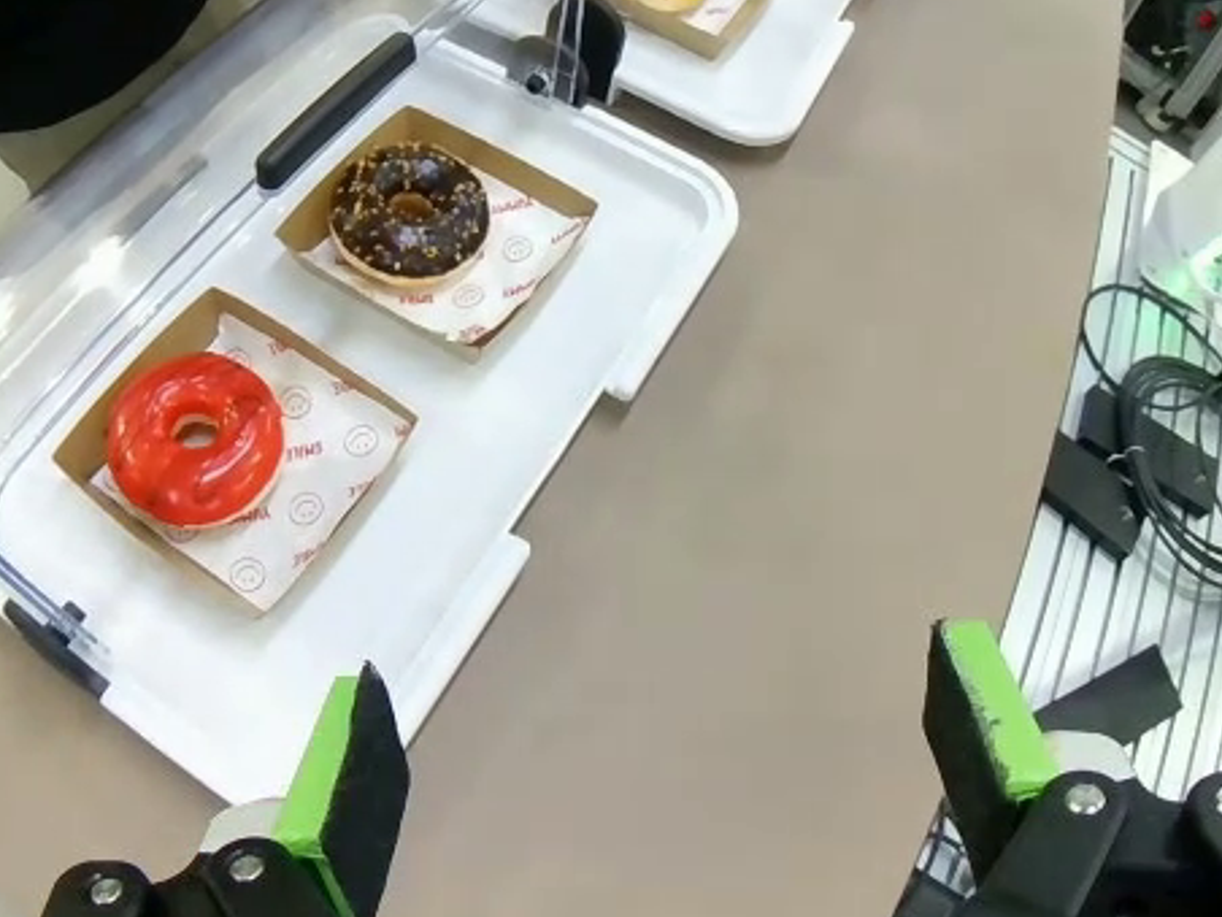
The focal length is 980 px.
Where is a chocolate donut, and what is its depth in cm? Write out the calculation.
Location: (406, 220)
Opposite edges: (331, 213), (487, 213)
Size in the image = 487 - 331 = 156 px
Real size ≈ 9.1 cm
Distance from the camera = focal length · real size / size in the image = 980 · 9.1 / 156 = 57.2 cm
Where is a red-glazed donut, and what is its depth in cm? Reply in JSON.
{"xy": [179, 482], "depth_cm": 44.2}
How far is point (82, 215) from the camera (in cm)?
34.7
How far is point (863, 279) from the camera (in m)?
0.61
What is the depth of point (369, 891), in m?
0.11
